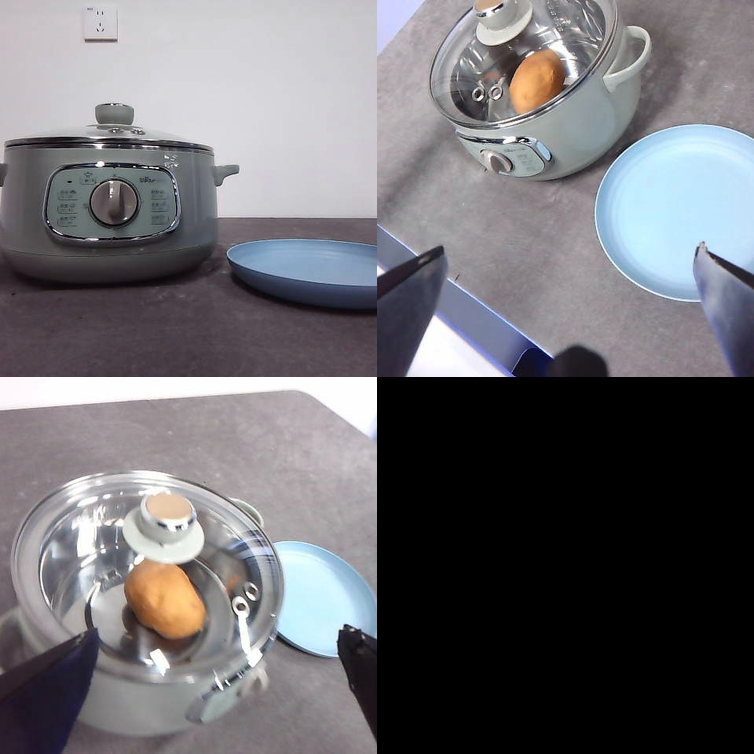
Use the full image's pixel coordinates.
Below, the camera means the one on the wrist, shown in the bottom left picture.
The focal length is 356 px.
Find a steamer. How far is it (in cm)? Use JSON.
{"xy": [136, 614], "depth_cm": 37.1}
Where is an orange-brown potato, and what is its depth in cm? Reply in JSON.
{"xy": [165, 599], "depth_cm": 34.8}
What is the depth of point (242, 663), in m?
0.29
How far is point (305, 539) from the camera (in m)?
0.62
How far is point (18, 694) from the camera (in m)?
0.09
